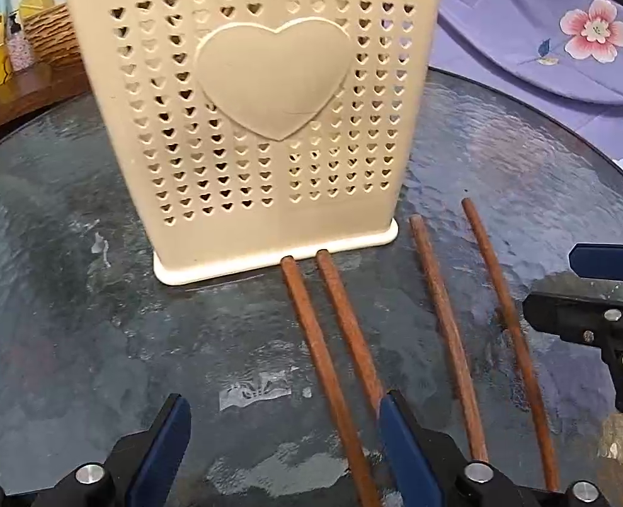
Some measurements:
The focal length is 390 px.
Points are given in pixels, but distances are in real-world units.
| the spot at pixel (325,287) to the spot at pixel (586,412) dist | 15 centimetres |
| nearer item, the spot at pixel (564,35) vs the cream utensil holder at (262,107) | the cream utensil holder at (262,107) |
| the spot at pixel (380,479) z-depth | 12 centimetres |
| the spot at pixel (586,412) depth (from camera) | 14 centimetres |
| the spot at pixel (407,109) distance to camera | 16 centimetres |
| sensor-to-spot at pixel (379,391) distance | 14 centimetres |
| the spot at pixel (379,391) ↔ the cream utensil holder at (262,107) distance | 12 centimetres |
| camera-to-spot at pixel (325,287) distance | 19 centimetres |
